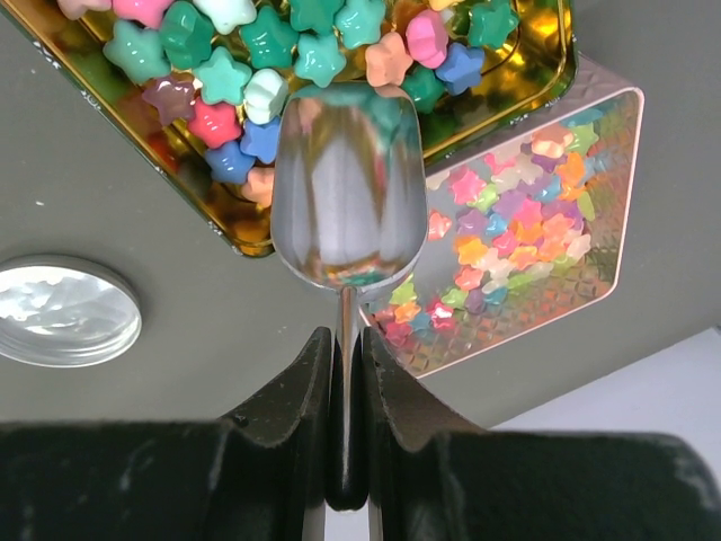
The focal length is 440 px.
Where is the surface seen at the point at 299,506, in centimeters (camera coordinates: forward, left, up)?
(6.1, 0.9, -3.2)

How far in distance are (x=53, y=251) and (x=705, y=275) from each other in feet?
1.818

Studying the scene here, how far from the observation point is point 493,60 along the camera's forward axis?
0.714ft

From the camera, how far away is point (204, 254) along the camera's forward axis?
26.6 centimetres

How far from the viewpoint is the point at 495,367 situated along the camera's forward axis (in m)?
0.458

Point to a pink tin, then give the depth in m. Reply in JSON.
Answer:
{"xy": [619, 169], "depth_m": 0.253}

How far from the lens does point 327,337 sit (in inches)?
5.02

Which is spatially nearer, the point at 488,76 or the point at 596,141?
the point at 488,76

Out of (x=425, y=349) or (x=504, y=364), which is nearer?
(x=425, y=349)

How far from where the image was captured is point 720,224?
1.263 feet

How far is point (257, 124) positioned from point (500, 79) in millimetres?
119

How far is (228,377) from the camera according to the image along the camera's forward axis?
0.353m

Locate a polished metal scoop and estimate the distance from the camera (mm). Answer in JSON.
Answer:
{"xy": [347, 179], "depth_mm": 126}

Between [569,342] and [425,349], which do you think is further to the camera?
[569,342]

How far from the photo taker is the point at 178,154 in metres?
0.196

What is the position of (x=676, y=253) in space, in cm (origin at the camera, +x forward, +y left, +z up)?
(39.8, -28.8, 1.9)

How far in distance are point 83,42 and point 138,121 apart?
0.104 feet

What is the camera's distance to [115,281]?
25.5cm

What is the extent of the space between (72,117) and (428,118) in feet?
0.545
